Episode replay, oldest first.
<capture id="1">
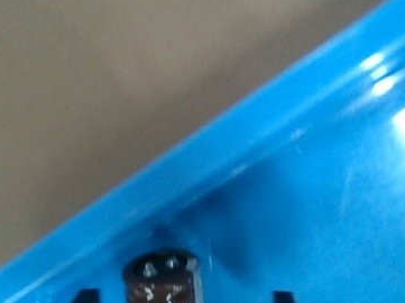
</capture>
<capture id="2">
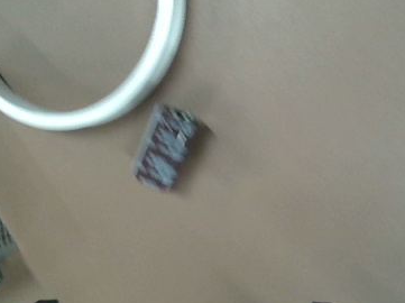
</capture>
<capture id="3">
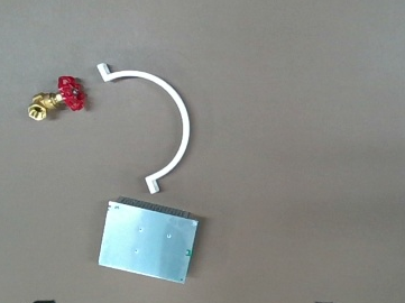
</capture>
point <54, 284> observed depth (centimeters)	68.0
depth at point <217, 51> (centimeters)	62.2
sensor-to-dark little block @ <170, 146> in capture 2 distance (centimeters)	26.2
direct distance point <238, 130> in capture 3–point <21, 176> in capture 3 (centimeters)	33.3
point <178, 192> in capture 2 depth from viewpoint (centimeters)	29.0
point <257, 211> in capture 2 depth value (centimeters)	27.8
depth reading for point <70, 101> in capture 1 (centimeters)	17.4
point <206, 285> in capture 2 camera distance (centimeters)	29.4
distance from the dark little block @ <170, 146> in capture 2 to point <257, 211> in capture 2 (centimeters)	7.1
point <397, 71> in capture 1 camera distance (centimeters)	14.8
